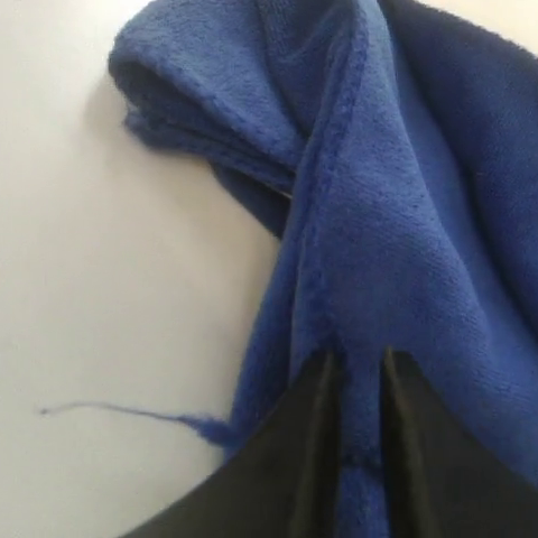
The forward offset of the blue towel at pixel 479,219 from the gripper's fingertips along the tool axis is 0.074m.
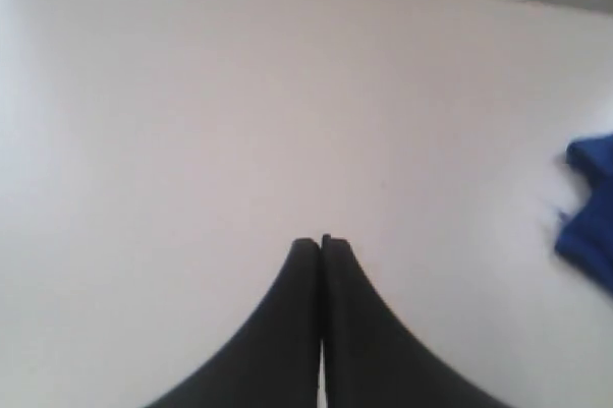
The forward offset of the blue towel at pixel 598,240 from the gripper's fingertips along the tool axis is 0.260m.
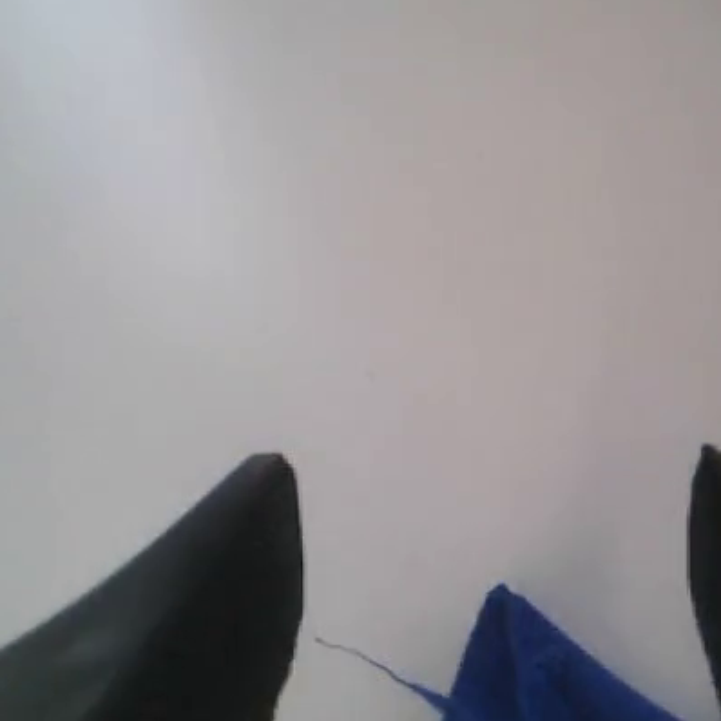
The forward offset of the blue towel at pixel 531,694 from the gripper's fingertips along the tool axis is 0.073m.
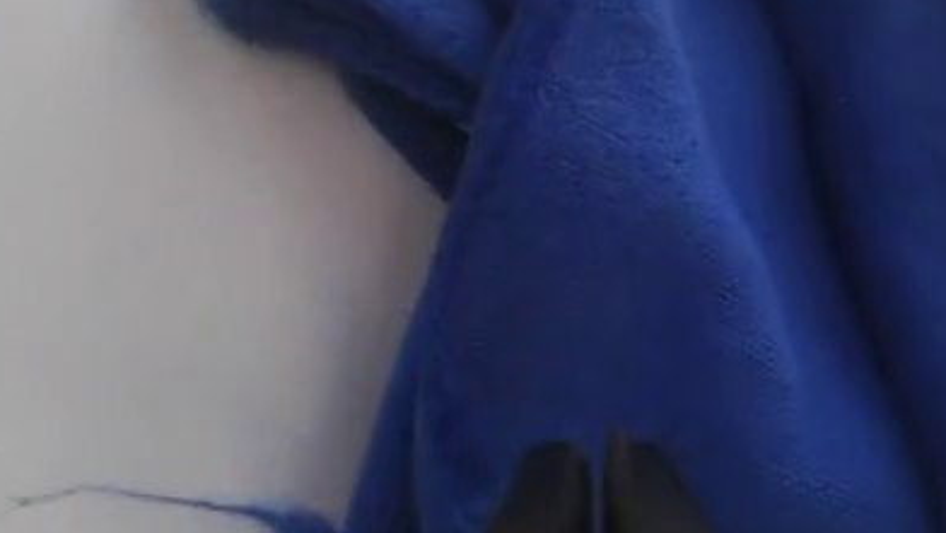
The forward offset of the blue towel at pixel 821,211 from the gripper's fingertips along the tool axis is 0.102m.
